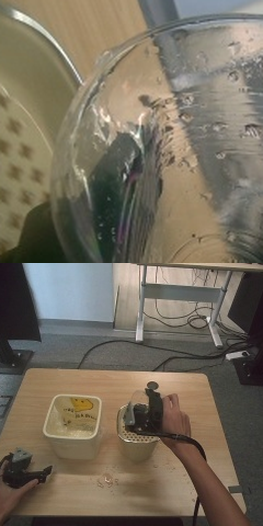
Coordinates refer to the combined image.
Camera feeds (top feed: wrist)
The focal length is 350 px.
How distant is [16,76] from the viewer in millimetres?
169

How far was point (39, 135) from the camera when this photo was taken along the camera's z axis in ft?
0.587

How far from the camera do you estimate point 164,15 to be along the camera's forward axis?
191.3 centimetres

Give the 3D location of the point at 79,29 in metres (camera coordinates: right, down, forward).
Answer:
(-0.051, -0.104, 0.374)

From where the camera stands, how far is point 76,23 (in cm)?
37.2

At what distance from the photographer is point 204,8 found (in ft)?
5.847

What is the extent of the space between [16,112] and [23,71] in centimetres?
1.9

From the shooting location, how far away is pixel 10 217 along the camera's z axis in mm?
167

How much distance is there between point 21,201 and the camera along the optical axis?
17.1 cm

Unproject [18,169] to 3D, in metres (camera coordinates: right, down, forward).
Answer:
(-0.049, 0.017, 0.173)

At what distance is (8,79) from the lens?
0.555ft

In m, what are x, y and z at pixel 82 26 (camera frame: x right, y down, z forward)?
(-0.048, -0.109, 0.379)

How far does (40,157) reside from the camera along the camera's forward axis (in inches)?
7.03
